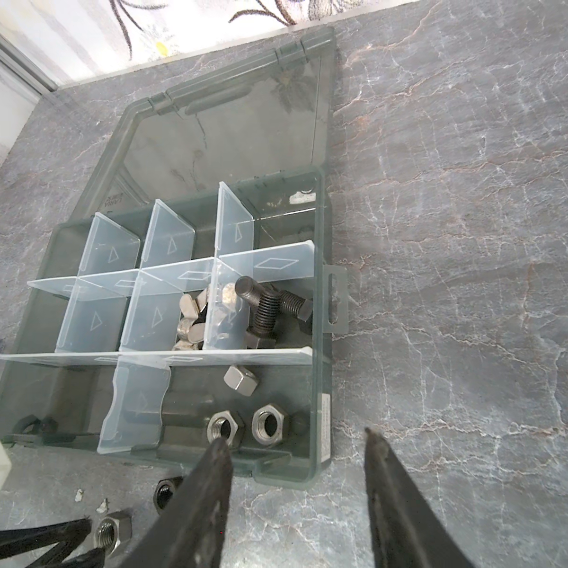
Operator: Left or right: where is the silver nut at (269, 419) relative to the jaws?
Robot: Left.
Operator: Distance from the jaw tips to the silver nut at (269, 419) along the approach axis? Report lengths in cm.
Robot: Roughly 10.0 cm.
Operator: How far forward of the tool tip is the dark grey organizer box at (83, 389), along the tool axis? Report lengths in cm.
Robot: Roughly 16.9 cm.
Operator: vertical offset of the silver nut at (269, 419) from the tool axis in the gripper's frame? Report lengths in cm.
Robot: Down: 10.4 cm.
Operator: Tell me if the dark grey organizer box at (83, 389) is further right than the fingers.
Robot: No.
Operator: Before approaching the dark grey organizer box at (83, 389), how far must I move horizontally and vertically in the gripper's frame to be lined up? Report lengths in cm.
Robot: Left: 20.2 cm, down: 14.5 cm.
